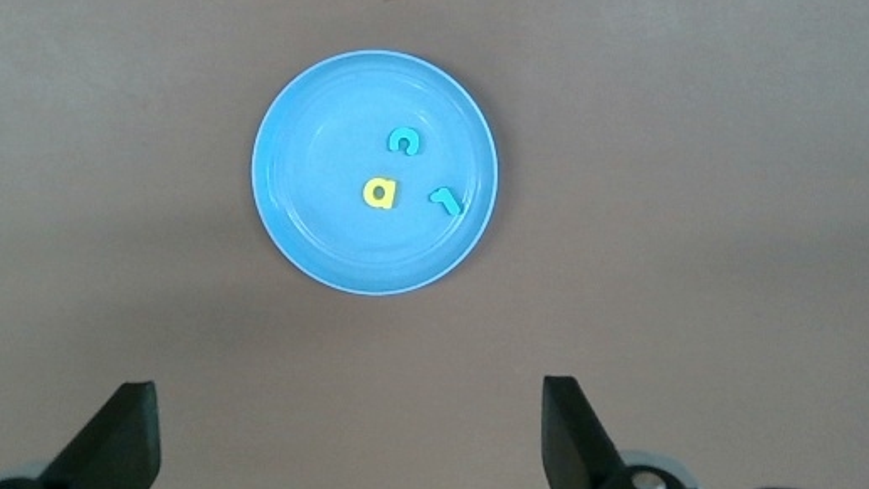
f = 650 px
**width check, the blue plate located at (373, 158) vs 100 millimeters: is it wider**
Yep.

